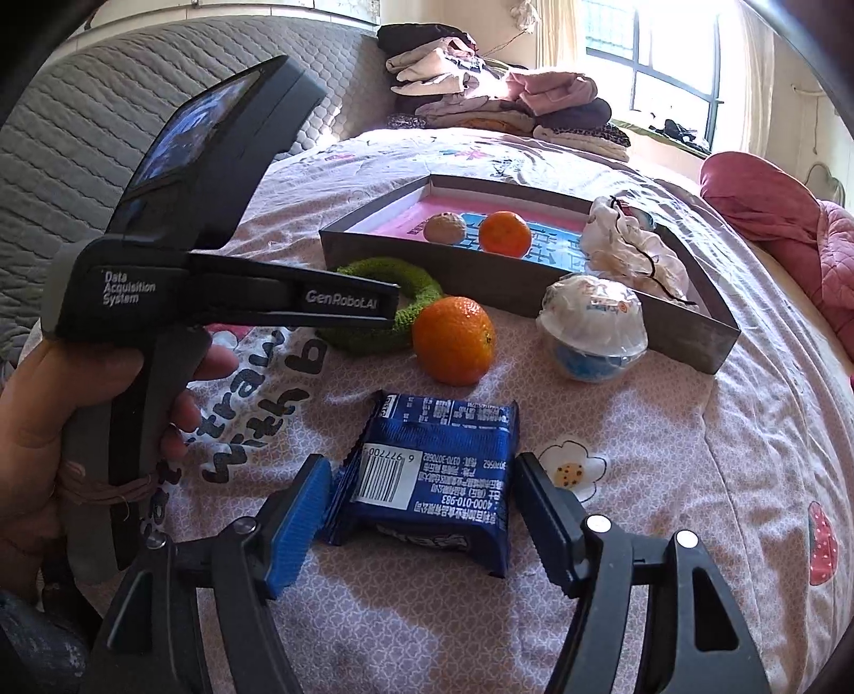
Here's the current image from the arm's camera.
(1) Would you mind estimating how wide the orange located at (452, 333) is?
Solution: about 36 mm
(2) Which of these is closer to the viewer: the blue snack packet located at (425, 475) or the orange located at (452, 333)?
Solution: the blue snack packet
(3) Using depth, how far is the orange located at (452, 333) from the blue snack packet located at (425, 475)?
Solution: about 61 mm
